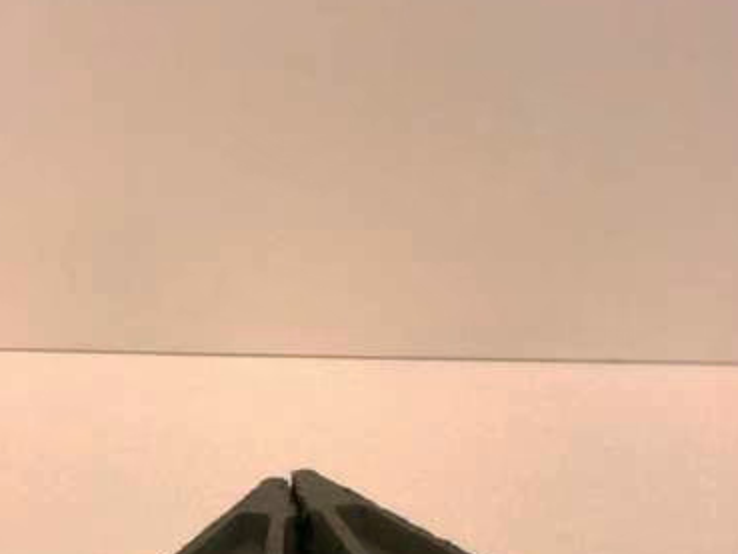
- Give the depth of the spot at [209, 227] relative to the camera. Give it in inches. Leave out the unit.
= 24.1
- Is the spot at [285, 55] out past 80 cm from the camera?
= no
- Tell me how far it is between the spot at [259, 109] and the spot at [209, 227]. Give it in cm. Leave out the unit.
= 9.5
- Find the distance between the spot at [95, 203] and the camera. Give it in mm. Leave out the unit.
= 591
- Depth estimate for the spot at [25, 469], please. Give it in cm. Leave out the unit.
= 56.2
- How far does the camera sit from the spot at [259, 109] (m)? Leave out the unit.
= 0.566
